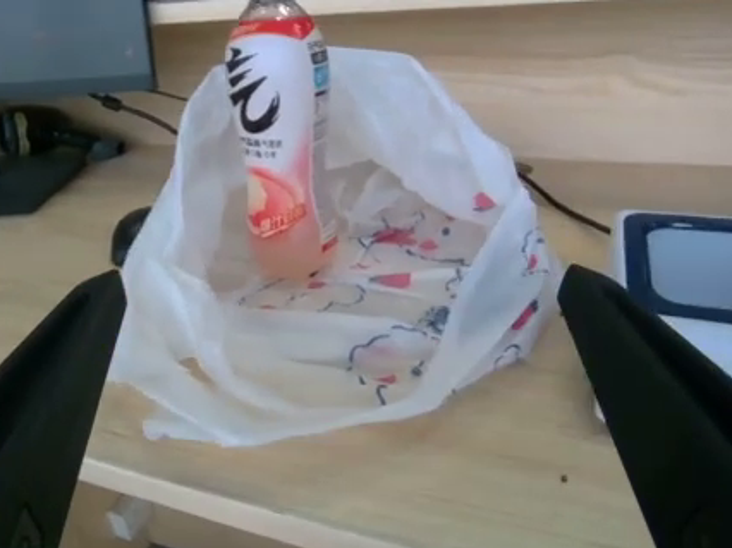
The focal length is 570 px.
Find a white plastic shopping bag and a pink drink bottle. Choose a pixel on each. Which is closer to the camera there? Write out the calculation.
White plastic shopping bag: at (447, 327), depth ~ 34.1 cm
Pink drink bottle: at (272, 140), depth ~ 38.3 cm
Comparison: 34.1 < 38.3
Closer to the camera: white plastic shopping bag
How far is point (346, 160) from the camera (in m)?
0.515
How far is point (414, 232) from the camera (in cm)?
49.6
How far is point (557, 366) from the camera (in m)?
0.329
